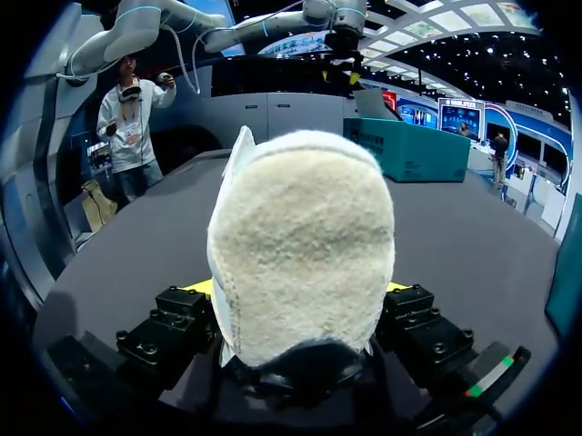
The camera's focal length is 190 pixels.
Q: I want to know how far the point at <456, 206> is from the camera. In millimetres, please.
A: 279
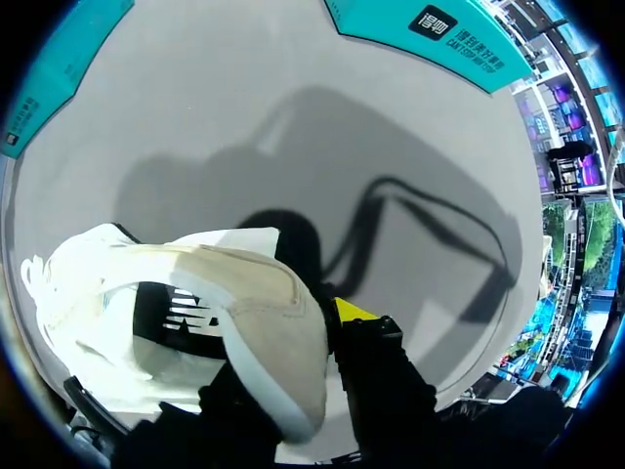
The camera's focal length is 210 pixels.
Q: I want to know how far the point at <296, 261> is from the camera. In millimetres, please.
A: 162
